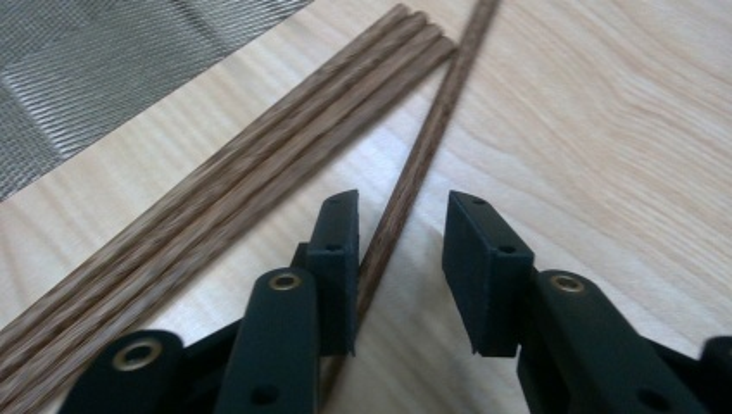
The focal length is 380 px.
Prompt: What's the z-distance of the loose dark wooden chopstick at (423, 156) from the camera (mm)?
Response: 124

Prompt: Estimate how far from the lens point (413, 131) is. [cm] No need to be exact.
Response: 13

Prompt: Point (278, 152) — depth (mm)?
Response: 117

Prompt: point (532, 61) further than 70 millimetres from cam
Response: Yep.

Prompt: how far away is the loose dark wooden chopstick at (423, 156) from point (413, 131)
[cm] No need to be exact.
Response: 1

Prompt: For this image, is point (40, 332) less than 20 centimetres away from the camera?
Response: Yep.

